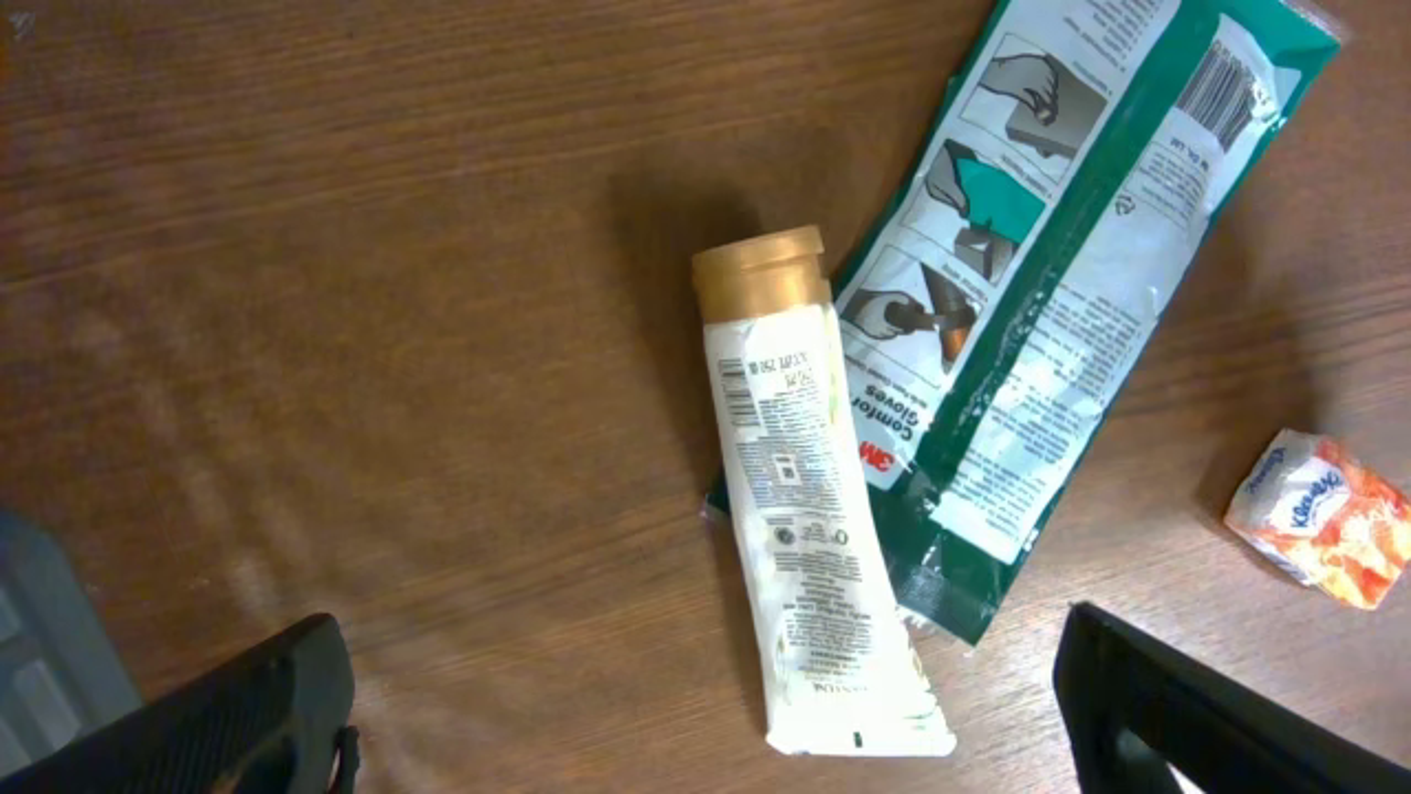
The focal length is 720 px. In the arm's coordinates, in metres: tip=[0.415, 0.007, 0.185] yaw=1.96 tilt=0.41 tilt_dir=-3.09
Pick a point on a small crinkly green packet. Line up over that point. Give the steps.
Small crinkly green packet: at (1125, 100)
Going straight down, the gripper lands at: (638, 446)
Error right in the picture ≈ 0.196 m
Error up in the picture ≈ 0.141 m
Picture right, in the arm's axes = (cos(yaw), sin(yaw)) = (cos(1.96), sin(1.96)) = (-0.379, 0.925)
Picture up, in the arm's axes = (-sin(yaw), cos(yaw)) = (-0.925, -0.379)
Move = error right · picture right + error up · picture up = 0.196 · (-0.379, 0.925) + 0.141 · (-0.925, -0.379) = (-0.205, 0.128) m
Target = tip + move = (0.415, 0.007) + (-0.205, 0.128) = (0.210, 0.135) m
Distance to move = √((-0.205)² + 0.128²) = 0.242 m
Lined up before moving (within 0.02 m)? 0.242 ≥ 0.02, so no
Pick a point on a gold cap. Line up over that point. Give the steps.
Gold cap: at (757, 274)
Going straight down, the gripper lands at: (638, 446)
Error right in the picture ≈ 0.037 m
Error up in the picture ≈ 0.065 m
Picture right, in the arm's axes = (cos(yaw), sin(yaw)) = (cos(1.96), sin(1.96)) = (-0.379, 0.925)
Picture up, in the arm's axes = (-sin(yaw), cos(yaw)) = (-0.925, -0.379)
Move = error right · picture right + error up · picture up = 0.037 · (-0.379, 0.925) + 0.065 · (-0.925, -0.379) = (-0.074, 0.010) m
Target = tip + move = (0.415, 0.007) + (-0.074, 0.010) = (0.341, 0.017) m
Distance to move = √((-0.074)² + 0.010²) = 0.075 m
Lined up before moving (within 0.02 m)? 0.075 ≥ 0.02, so no
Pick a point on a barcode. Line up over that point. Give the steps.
Barcode: at (1218, 98)
Going straight down, the gripper lands at: (638, 446)
Error right in the picture ≈ 0.239 m
Error up in the picture ≈ 0.145 m
Picture right, in the arm's axes = (cos(yaw), sin(yaw)) = (cos(1.96), sin(1.96)) = (-0.379, 0.925)
Picture up, in the arm's axes = (-sin(yaw), cos(yaw)) = (-0.925, -0.379)
Move = error right · picture right + error up · picture up = 0.239 · (-0.379, 0.925) + 0.145 · (-0.925, -0.379) = (-0.225, 0.166) m
Target = tip + move = (0.415, 0.007) + (-0.225, 0.166) = (0.190, 0.173) m
Distance to move = √((-0.225)² + 0.166²) = 0.280 m
Lined up before moving (within 0.02 m)? 0.280 ≥ 0.02, so no
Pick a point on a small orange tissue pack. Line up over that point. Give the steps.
Small orange tissue pack: at (1319, 514)
Going straight down, the gripper lands at: (638, 446)
Error right in the picture ≈ 0.299 m
Error up in the picture ≈ -0.032 m
Picture right, in the arm's axes = (cos(yaw), sin(yaw)) = (cos(1.96), sin(1.96)) = (-0.379, 0.925)
Picture up, in the arm's axes = (-sin(yaw), cos(yaw)) = (-0.925, -0.379)
Move = error right · picture right + error up · picture up = 0.299 · (-0.379, 0.925) + (-0.032) · (-0.925, -0.379) = (-0.084, 0.289) m
Target = tip + move = (0.415, 0.007) + (-0.084, 0.289) = (0.331, 0.296) m
Distance to move = √((-0.084)² + 0.289²) = 0.301 m
Lined up before moving (within 0.02 m)? 0.301 ≥ 0.02, so no
